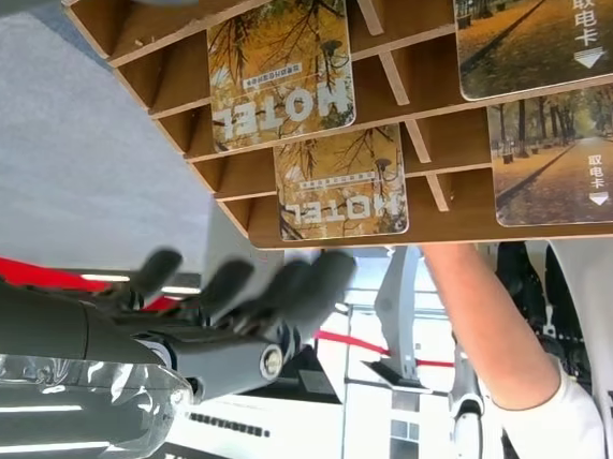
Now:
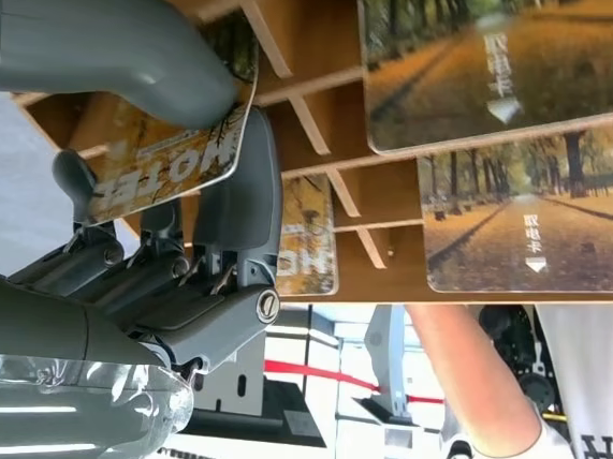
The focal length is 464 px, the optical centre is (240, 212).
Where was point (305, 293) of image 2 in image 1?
[378, 233]
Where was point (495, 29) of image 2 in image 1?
out of view
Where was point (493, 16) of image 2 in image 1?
out of view
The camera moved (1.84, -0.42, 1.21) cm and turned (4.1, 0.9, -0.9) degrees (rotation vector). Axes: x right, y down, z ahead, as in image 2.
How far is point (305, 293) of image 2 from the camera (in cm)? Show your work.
Match in image 1: (378, 233)
Lens distortion: small
Corrected for the turn = (378, 233) rotated by (-4.1, -0.9, 0.9) degrees = (370, 268)
Shift in x = 370 - 305 = 65 px
Pixels from centre = 370 - 240 = 130 px
Depth = (focal length * move right - pixels from centre * move ahead) / shift = (464 * 1.84 - 130 * 1.21) / 65 = (853.76 - 157.3) / 65 = 696.46 / 65 = 10.7 cm
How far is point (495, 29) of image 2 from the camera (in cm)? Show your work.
Match in image 1: out of view, so can't triangulate
Estimated depth ~ 6.5 cm
